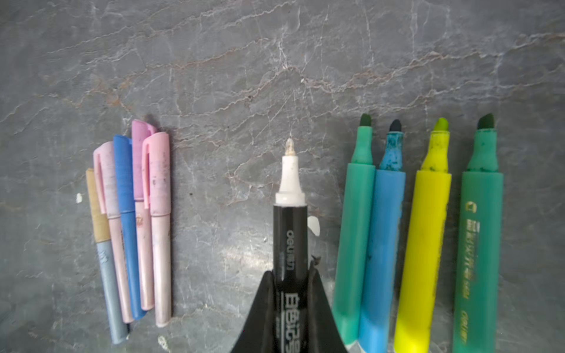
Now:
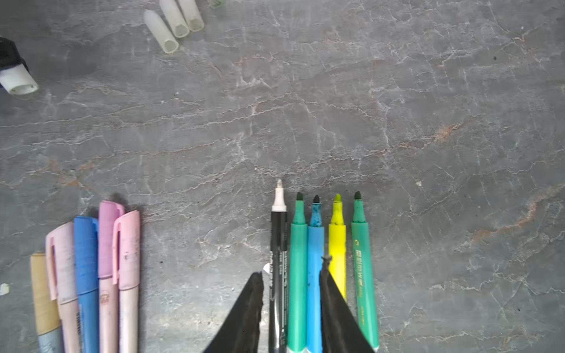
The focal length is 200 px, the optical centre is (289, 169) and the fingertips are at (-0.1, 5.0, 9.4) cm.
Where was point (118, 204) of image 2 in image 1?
[149, 124]
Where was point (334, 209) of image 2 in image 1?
[431, 144]
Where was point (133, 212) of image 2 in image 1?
[160, 134]
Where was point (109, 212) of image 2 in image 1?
[140, 132]
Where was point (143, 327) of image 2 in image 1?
[175, 258]
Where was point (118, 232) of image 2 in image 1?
[147, 154]
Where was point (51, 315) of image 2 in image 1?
[103, 227]
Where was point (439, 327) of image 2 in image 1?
out of view
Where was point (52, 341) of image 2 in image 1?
[106, 250]
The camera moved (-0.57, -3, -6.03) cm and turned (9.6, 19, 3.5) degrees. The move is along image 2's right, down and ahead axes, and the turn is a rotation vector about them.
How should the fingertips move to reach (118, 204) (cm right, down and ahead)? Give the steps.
Same point in image 1: (149, 124)
Lens distortion: small
Without the rotation = (149, 124) rotated by (-9.6, -19, -3.5) degrees = (18, 162)
Shift in x = 18 - 118 = -100 px
Pixels from centre = 18 - 289 = -271 px
Depth = (focal length × move right - pixels from centre × move ahead) / shift = (200 × (-0.57) - (-271) × (-6.03)) / (-100) = (-114 - 1634.13) / (-100) = -1748.13 / (-100) = 17.5 cm
Right of the camera ≈ -15.1 cm
Down from the camera ≈ 2.8 cm
From the fingertips = (right, down, depth) - fingertips = (-15.1, 2.8, 17.5) - (-0.1, 5.0, 9.4) = (-15.0, -2.2, 8.1) cm
Between the fingers? no
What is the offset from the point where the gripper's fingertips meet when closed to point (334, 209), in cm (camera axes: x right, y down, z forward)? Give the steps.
Same point in image 1: (431, 144)
Lens distortion: small, but non-square pixels can throw off triangulation
Depth ≈ 18.0 cm
Right of the camera ≈ 4.0 cm
Down from the camera ≈ 3.3 cm
From the fingertips = (right, down, depth) - fingertips = (4.0, 3.3, 18.0) - (-0.1, 5.0, 9.4) = (4.1, -1.7, 8.6) cm
Between the fingers? no
